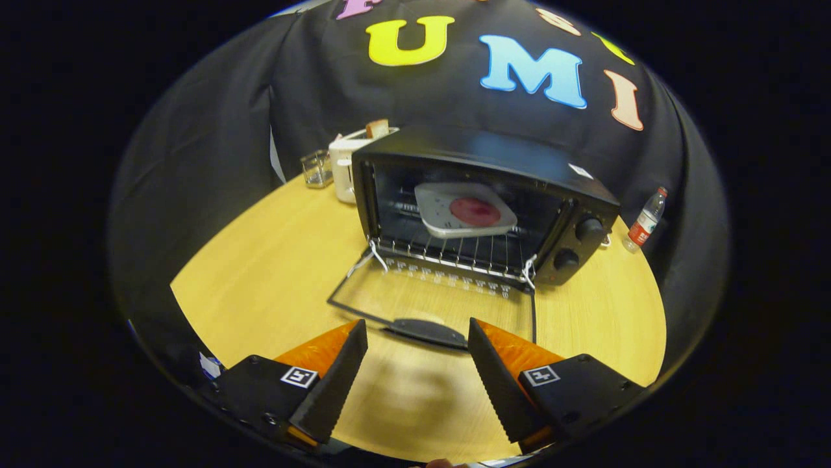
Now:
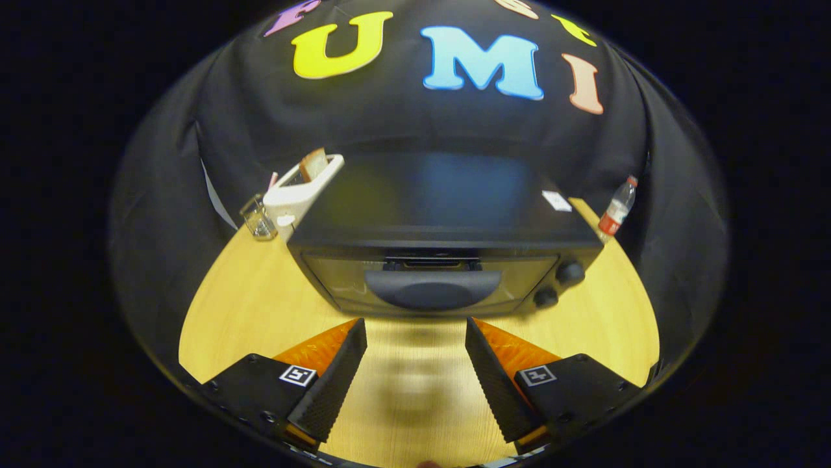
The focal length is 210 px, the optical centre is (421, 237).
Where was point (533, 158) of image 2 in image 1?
hidden
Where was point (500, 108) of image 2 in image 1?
[547, 112]
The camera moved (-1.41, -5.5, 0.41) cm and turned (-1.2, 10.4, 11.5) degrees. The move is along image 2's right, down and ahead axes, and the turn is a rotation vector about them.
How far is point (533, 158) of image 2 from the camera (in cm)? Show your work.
Match in image 1: hidden, so can't triangulate
Estimated depth: about 58.2 cm
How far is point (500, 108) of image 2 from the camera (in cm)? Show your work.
Match in image 1: (547, 112)
Lens distortion: too large to triangulate
Estimated depth: about 47.2 cm
